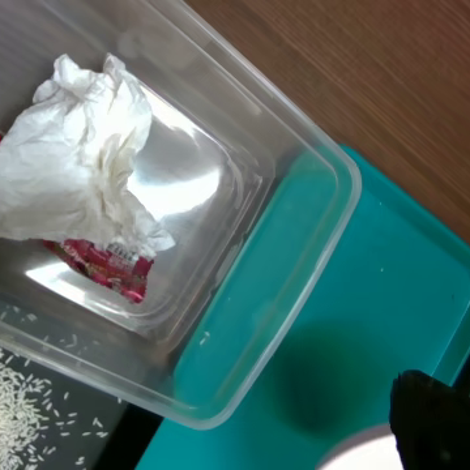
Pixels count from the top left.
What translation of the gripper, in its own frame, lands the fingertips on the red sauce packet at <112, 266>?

left 0.051 m, then down 0.067 m, then forward 0.167 m

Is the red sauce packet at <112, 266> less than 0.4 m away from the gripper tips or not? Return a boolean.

true

